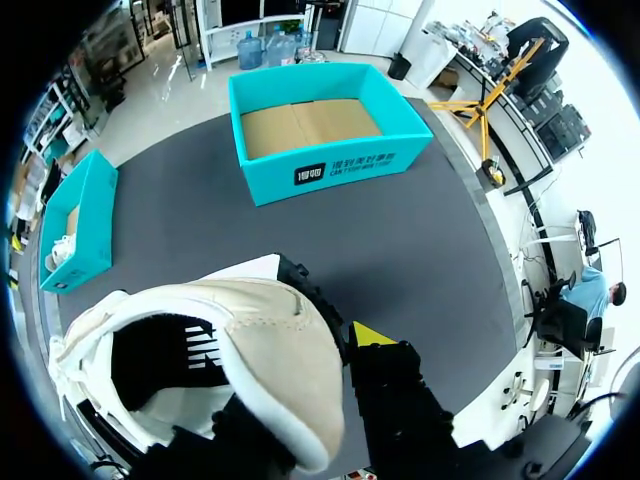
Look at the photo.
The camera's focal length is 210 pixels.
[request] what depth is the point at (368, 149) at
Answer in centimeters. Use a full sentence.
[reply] Measured from the camera, the point at (368, 149) is 34.3cm away.
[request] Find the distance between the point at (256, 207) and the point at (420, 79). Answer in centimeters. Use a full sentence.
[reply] From the point at (256, 207) to the point at (420, 79) it is 269.6cm.
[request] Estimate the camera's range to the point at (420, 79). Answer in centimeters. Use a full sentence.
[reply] Measured from the camera, the point at (420, 79) is 180.2cm away.
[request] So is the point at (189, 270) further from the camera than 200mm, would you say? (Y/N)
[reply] Y
